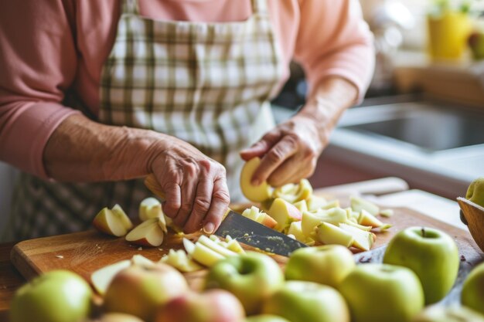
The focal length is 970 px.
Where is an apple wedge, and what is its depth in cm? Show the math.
Position in the image: (252, 188)
Edges: (247, 162), (260, 201)
Size in the image = sqrt((260 - 247)**2 + (201 - 162)**2) = 41 px
Physical size ~ 5.5 cm
Depth = focal length * physical size / size in the image = 970 * 5.5 / 41 = 130.1 cm
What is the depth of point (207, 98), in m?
1.342
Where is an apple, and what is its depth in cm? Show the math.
Position in the image: (247, 279)
Edges: (207, 275), (283, 282)
Size in the image = sqrt((283 - 207)**2 + (282 - 275)**2) = 76 px
Physical size ~ 7.0 cm
Depth = focal length * physical size / size in the image = 970 * 7.0 / 76 = 89.3 cm
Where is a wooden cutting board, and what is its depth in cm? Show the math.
Position in the image: (119, 249)
Edges: (11, 257), (471, 238)
Size in the image = sqrt((471 - 11)**2 + (257 - 238)**2) = 460 px
Physical size ~ 53.9 cm
Depth = focal length * physical size / size in the image = 970 * 53.9 / 460 = 113.7 cm
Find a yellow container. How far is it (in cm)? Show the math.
Position in the image: (448, 35)
Edges: (438, 59), (457, 11)
Size in the image = sqrt((457 - 438)**2 + (59 - 11)**2) = 52 px
Physical size ~ 11.0 cm
Depth = focal length * physical size / size in the image = 970 * 11.0 / 52 = 205.2 cm
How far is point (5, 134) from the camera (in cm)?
120.8
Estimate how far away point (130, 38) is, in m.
1.257
